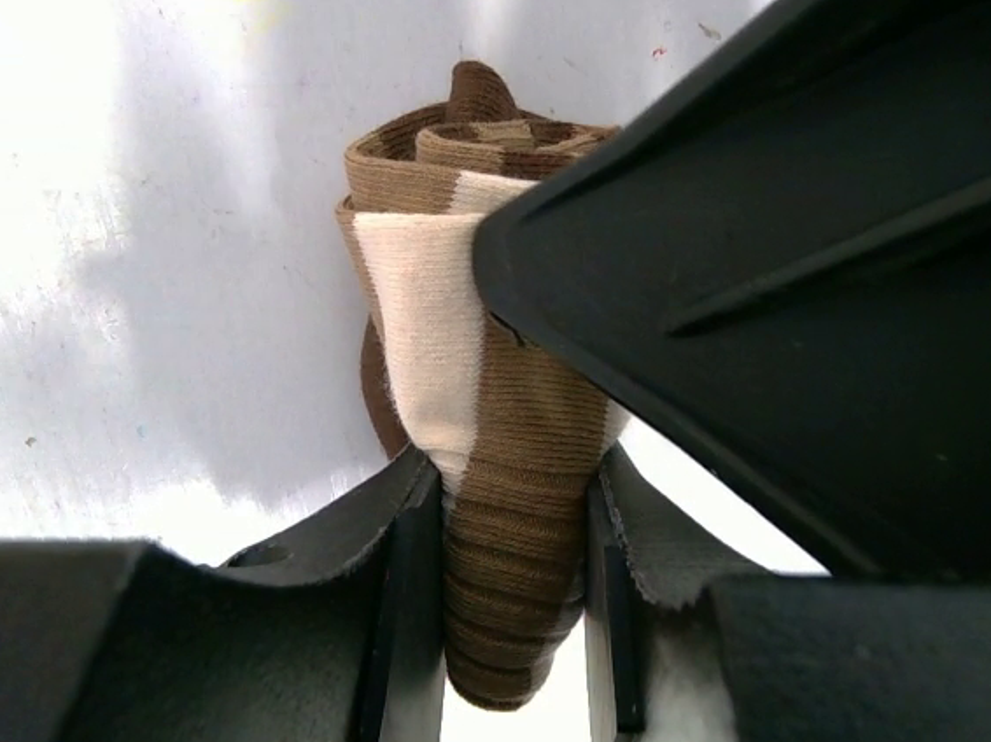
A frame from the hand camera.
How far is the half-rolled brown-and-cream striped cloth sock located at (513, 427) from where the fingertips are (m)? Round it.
0.05 meters.
